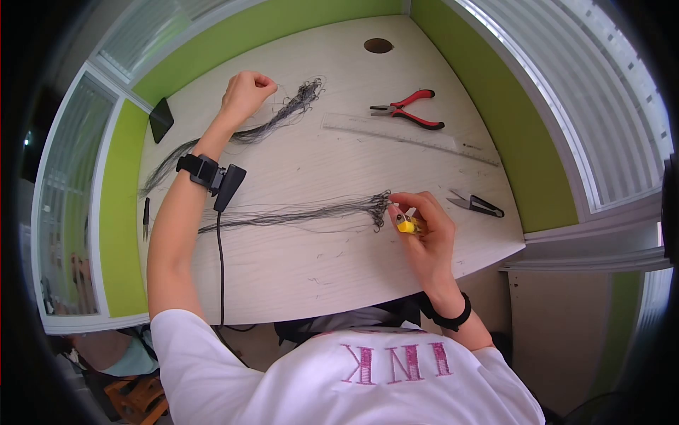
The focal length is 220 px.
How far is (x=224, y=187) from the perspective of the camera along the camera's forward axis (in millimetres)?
268

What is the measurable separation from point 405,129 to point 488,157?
150 millimetres

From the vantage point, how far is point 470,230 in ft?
0.93

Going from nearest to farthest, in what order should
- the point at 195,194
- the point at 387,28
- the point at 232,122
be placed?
the point at 195,194 < the point at 232,122 < the point at 387,28

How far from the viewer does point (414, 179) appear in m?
0.31

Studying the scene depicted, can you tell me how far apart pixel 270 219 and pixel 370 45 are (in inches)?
15.84

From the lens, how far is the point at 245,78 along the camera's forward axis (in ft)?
0.81

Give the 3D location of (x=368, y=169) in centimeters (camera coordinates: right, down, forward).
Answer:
(2.9, -5.8, 31.7)

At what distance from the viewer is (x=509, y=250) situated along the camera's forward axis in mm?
274

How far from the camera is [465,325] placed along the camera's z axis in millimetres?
257

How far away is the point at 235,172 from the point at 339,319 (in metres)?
0.34

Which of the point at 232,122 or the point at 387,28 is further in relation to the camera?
the point at 387,28

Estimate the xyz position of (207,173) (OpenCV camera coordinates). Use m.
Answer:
(-0.179, -0.045, 0.230)

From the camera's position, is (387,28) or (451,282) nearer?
(451,282)

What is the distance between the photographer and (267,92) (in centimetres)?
27.8

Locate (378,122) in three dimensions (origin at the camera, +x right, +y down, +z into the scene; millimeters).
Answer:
(47, -137, 325)

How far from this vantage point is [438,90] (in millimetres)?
331

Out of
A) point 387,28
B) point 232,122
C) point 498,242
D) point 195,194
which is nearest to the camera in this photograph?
point 195,194

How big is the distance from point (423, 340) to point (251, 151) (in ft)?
1.29

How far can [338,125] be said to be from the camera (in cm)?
33.2

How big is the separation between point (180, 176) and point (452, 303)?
38.3 centimetres

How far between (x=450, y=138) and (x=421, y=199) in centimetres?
15.5
